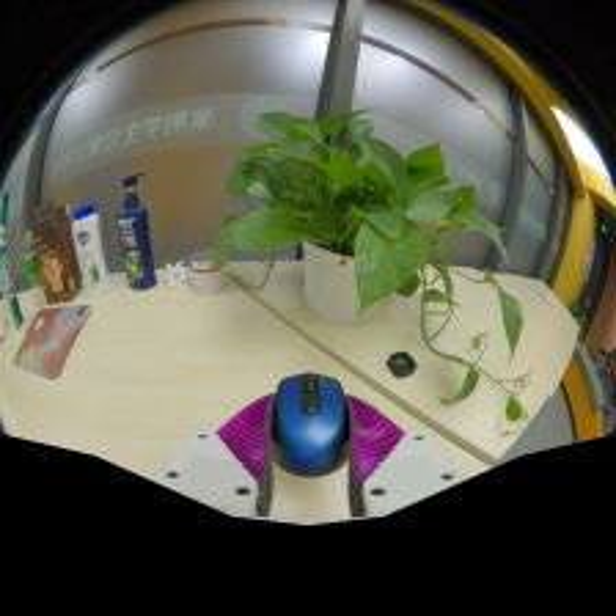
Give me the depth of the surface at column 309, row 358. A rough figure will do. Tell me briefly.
Depth: 34 cm.

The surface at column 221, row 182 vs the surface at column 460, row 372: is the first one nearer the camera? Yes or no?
No.

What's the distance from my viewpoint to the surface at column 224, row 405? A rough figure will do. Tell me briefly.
Approximately 26 cm.

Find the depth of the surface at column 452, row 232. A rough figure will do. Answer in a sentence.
The depth is 81 cm.

